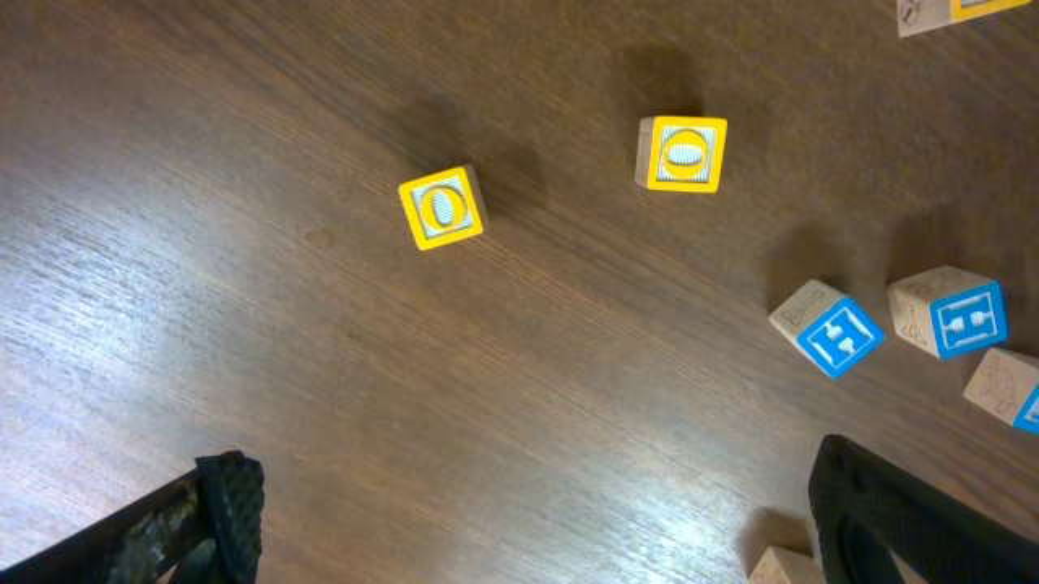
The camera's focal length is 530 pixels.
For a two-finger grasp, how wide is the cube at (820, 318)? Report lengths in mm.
Somewhere near 41 millimeters.
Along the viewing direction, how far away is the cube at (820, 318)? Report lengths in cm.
Depth: 23.8 centimeters.
